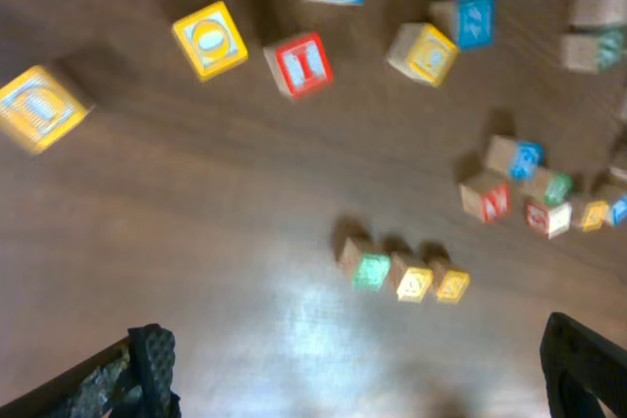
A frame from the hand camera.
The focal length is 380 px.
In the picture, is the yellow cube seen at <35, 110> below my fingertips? No.
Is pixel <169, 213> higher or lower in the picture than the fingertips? In the picture, pixel <169, 213> appears higher than the fingertips.
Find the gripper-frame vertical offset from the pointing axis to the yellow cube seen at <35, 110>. Go 3.7 cm up.
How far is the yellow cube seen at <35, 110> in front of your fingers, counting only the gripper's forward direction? 11.0 cm from the fingertips.
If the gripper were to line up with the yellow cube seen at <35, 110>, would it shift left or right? Easy: left.
